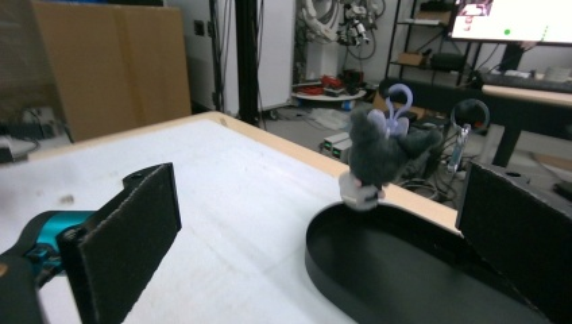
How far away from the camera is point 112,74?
5.700ft

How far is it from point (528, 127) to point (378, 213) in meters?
0.195

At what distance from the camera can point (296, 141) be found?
231.1 cm

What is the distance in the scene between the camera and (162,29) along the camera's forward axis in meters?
1.834

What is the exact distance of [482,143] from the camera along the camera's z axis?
233.8cm

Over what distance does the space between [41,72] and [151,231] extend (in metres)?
2.783

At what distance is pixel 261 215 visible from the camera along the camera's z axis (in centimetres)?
39.8

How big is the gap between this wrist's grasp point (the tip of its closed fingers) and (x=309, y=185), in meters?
0.361

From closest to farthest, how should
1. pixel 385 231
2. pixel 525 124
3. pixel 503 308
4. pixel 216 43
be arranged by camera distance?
1. pixel 525 124
2. pixel 503 308
3. pixel 385 231
4. pixel 216 43

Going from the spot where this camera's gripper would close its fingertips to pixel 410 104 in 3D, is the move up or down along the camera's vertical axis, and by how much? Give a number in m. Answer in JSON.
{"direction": "up", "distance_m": 0.062}

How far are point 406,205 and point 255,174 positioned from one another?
0.812ft

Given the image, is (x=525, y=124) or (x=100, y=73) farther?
(x=100, y=73)

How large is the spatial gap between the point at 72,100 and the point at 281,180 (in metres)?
1.743

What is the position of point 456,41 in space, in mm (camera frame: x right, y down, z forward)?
(836, -589, 1424)

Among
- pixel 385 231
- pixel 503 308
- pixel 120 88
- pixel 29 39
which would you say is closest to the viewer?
pixel 503 308

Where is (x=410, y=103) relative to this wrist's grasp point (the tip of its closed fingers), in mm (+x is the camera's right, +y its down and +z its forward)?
(113, -63, 172)

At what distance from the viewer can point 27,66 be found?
2083mm

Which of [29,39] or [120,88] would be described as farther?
[29,39]

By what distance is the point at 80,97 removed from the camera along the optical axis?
5.524ft

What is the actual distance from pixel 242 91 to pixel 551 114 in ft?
4.655

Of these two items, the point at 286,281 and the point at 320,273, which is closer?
the point at 320,273

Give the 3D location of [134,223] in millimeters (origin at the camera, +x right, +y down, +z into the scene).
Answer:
(-36, 15, 70)

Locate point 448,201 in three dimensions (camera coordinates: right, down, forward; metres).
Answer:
(0.885, 0.219, 1.588)

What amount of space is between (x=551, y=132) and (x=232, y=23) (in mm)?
1674

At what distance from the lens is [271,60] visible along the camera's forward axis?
2.577 m

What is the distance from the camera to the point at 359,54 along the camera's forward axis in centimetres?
351.1

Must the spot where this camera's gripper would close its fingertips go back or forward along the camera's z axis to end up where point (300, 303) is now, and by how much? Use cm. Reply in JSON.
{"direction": "forward", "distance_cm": 16.8}
